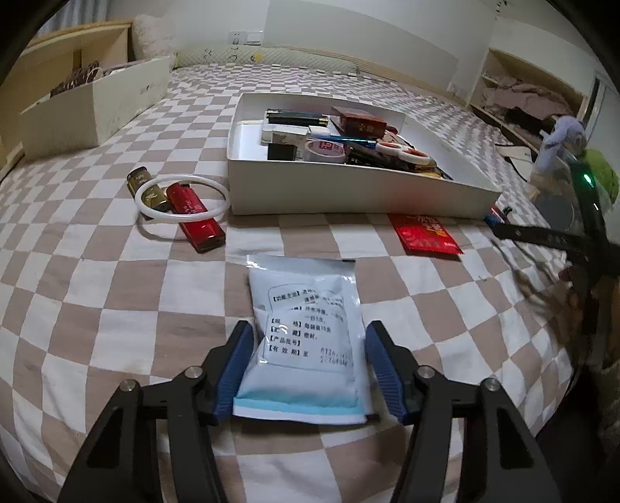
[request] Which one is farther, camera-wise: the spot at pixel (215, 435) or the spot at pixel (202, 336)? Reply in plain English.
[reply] The spot at pixel (202, 336).
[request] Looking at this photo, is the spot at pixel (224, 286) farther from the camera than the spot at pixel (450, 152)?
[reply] No.
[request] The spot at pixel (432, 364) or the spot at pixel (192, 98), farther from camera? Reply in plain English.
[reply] The spot at pixel (192, 98), I'd say.
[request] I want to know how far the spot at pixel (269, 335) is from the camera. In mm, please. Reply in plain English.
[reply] 102 mm or so.
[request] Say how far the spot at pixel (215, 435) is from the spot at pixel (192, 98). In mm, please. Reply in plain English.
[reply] My estimate is 582 mm.
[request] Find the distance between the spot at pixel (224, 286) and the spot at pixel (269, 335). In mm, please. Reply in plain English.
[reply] Somewhere around 48 mm.
